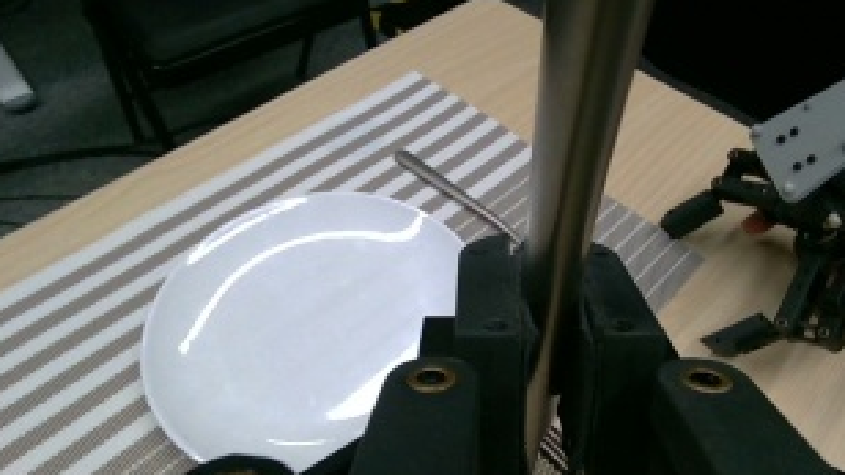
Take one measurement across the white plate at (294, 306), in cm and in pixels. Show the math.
Real size ≈ 19.1 cm
Edges: (190, 452), (383, 198)
Size in pixels = √((383 − 190)² + (452 − 198)²) = 319 px
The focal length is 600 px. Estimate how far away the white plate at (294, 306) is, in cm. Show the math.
Distance from the camera = focal length × real size / size in pixels = 600 × 19.1 / 319 = 35.9 cm
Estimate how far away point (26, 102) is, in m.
1.412
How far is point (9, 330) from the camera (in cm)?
35.4
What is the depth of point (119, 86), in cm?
112.6
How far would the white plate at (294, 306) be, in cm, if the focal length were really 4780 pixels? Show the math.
Distance from the camera = focal length × real size / size in pixels = 4780 × 19.1 / 319 = 286.2 cm
